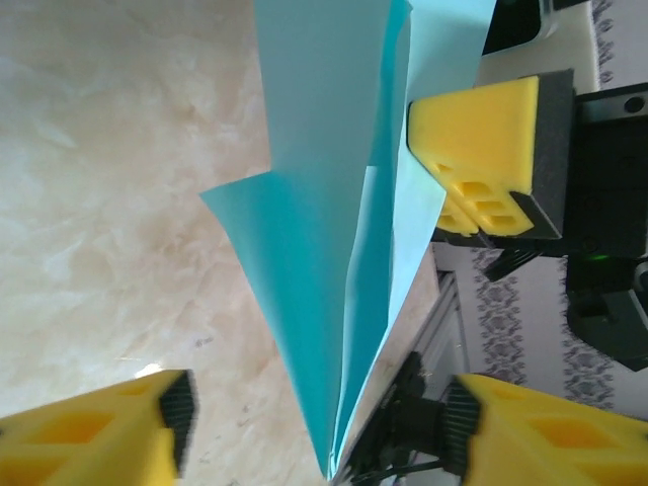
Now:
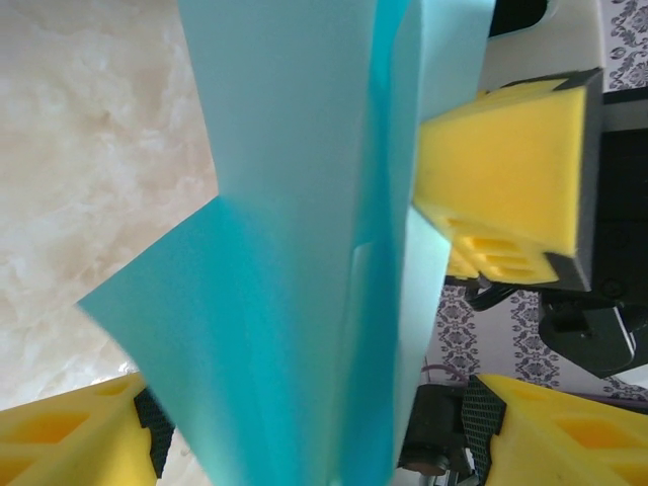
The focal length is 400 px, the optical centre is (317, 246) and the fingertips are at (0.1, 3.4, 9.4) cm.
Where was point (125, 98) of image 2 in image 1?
[207, 95]
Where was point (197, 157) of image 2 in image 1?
[264, 152]
